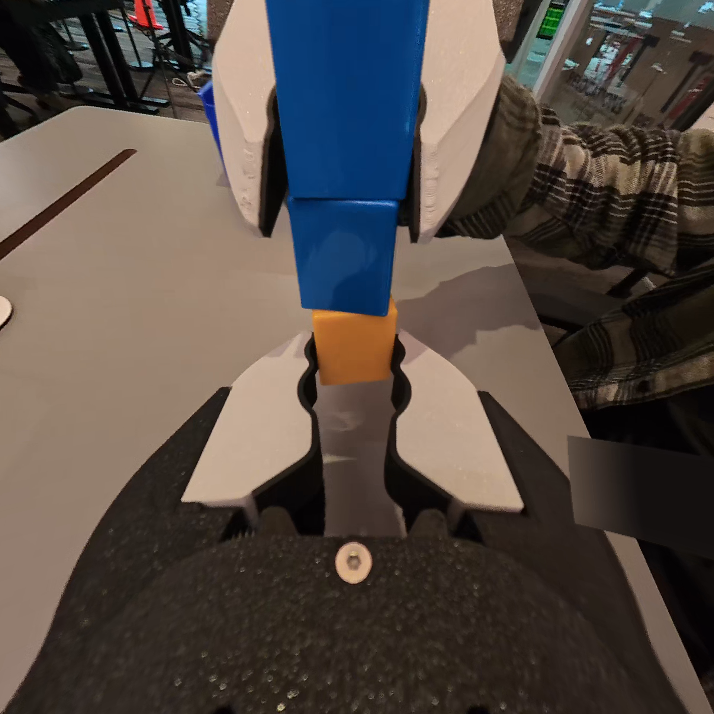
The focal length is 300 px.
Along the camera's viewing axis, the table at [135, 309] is 28.9 centimeters out.
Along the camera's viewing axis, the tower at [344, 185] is 7.7 centimeters out.
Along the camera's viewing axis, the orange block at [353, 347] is 11.5 centimeters out.
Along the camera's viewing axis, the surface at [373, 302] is 10.1 centimeters out.
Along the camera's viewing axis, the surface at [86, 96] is 240.9 centimeters out.
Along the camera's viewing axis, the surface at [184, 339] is 27.4 centimeters out.
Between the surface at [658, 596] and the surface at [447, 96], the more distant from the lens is the surface at [658, 596].
